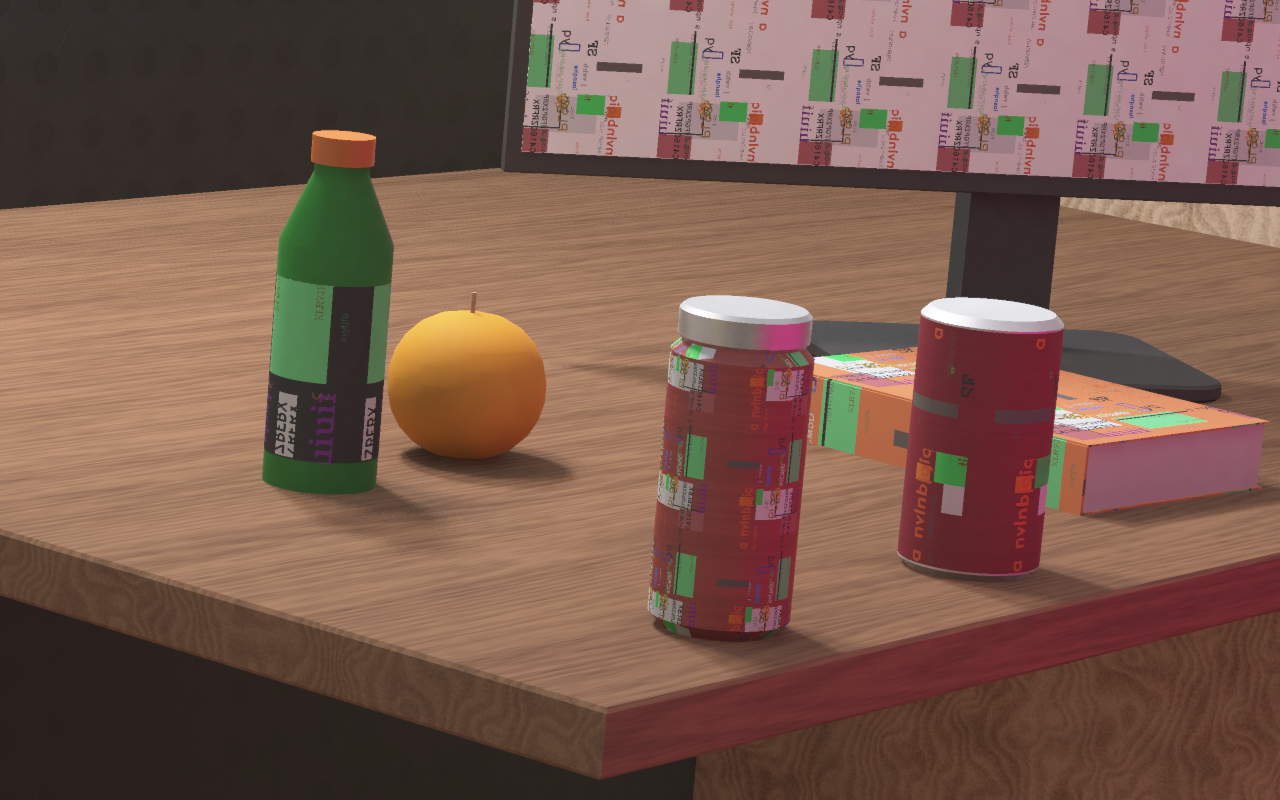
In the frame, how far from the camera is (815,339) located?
2.615 metres

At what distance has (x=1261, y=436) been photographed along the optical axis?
2343mm

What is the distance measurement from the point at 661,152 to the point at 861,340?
17.7cm

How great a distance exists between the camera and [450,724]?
1.855 m

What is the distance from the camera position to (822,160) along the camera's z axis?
8.421 ft

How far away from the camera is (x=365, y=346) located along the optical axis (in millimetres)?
2137

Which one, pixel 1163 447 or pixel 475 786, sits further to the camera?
pixel 475 786

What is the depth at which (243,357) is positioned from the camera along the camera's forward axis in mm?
2464

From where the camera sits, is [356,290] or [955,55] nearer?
[356,290]

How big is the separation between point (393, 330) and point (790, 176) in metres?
0.242

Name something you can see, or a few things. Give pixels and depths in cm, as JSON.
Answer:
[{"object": "monitor", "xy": [920, 121], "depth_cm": 257.8}, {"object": "jar", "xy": [731, 468], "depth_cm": 190.7}]

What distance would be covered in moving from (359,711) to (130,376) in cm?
89.8

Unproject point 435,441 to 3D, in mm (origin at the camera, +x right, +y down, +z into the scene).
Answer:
(-100, 20, 2227)

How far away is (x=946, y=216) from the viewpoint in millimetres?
3210

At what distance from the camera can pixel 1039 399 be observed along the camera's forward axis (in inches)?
81.46

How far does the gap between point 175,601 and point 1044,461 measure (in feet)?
1.351

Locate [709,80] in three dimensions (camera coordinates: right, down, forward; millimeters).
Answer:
(39, -179, 2539)

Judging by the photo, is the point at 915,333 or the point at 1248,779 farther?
the point at 1248,779
